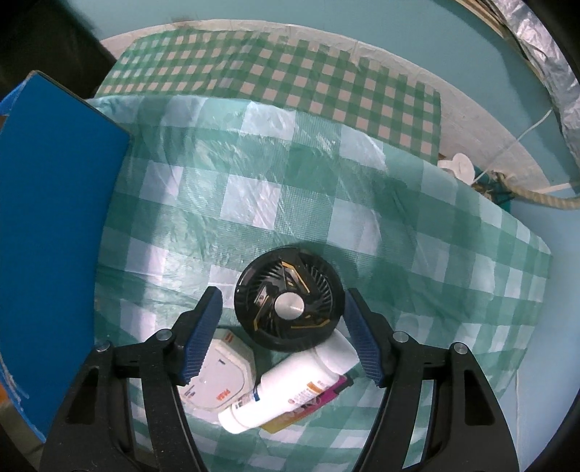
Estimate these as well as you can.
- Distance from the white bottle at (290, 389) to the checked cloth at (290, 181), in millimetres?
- 124 mm
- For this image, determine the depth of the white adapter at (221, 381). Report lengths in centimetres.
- 11.5 cm
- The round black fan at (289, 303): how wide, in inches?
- 2.2 in
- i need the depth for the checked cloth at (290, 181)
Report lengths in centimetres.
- 13.7 cm
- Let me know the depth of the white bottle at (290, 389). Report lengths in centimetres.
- 10.5 cm
